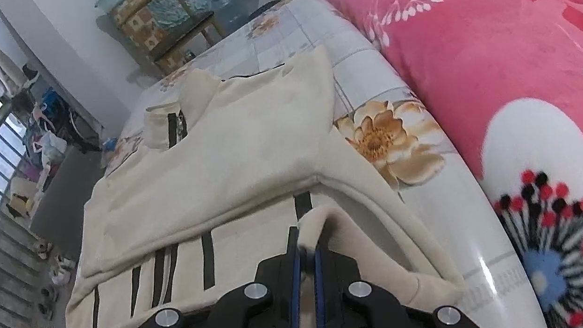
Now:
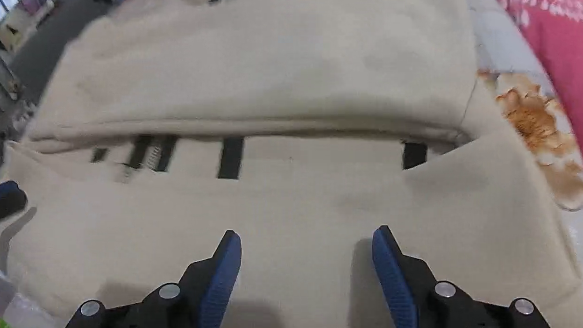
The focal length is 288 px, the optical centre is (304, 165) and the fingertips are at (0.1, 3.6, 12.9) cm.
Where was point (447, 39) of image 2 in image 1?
[314, 106]
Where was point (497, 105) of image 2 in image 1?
[354, 137]
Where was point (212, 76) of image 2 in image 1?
[184, 200]
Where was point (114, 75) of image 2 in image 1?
[127, 218]
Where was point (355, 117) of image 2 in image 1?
[262, 194]
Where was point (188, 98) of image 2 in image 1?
[174, 218]
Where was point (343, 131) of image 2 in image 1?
[260, 204]
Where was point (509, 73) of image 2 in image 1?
[362, 106]
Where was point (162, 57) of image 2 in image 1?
[152, 196]
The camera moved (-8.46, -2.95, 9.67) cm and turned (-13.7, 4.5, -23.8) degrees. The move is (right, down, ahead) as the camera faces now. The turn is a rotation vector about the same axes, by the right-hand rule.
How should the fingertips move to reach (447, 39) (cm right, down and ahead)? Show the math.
In image 1: (314, 106)
Lens distortion: too large to triangulate
Depth ≈ 18.2 cm
Right of the camera ≈ 10.8 cm
Down from the camera ≈ -9.4 cm
From the fingertips = (right, down, depth) - fingertips = (10.8, -9.4, 18.2) - (0.1, 3.6, 12.9) = (10.7, -13.0, 5.3) cm
Between the fingers? no
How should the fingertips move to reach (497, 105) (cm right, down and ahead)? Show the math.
In image 1: (354, 137)
Lens distortion: too large to triangulate
Depth ≈ 14.7 cm
Right of the camera ≈ 12.0 cm
Down from the camera ≈ -3.7 cm
From the fingertips = (right, down, depth) - fingertips = (12.0, -3.7, 14.7) - (0.1, 3.6, 12.9) = (11.9, -7.3, 1.8) cm
Between the fingers? no
